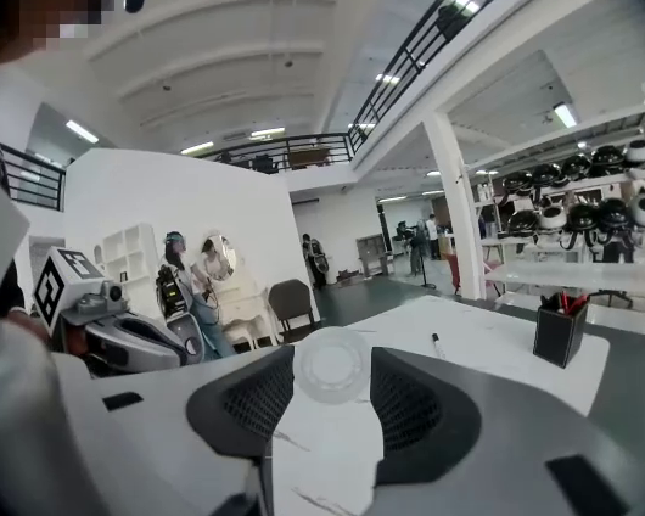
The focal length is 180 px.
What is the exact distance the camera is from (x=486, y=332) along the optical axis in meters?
0.378

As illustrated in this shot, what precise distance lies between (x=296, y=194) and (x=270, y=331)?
3156 millimetres

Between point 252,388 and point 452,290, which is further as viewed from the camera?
point 452,290

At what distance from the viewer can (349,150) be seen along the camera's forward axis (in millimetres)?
4191

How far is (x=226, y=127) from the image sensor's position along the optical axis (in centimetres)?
523.4

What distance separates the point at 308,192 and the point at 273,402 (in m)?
4.498

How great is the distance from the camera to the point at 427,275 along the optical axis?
157.31 inches

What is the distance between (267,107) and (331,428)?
23.313 feet

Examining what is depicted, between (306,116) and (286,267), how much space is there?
6.173m

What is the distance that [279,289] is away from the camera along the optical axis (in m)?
1.860

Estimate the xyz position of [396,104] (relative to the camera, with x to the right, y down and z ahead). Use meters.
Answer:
(1.017, -2.206, 2.048)

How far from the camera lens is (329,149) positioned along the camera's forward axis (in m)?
4.095

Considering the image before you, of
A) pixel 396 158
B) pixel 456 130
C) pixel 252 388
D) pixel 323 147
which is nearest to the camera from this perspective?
pixel 252 388

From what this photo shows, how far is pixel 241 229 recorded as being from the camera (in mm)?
2214

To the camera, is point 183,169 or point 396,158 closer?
point 183,169

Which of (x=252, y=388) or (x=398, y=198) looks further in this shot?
(x=398, y=198)

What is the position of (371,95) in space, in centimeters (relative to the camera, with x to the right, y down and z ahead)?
(89.8, -311.8, 276.5)

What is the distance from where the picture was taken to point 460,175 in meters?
1.709

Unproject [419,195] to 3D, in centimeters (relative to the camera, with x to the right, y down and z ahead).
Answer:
(301.6, -198.6, 516.1)

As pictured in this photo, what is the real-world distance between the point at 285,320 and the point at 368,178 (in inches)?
143.45

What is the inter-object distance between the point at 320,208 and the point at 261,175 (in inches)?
104.63

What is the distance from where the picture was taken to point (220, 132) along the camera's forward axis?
538.5 centimetres

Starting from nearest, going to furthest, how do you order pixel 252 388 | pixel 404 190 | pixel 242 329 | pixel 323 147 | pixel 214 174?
1. pixel 252 388
2. pixel 242 329
3. pixel 214 174
4. pixel 323 147
5. pixel 404 190
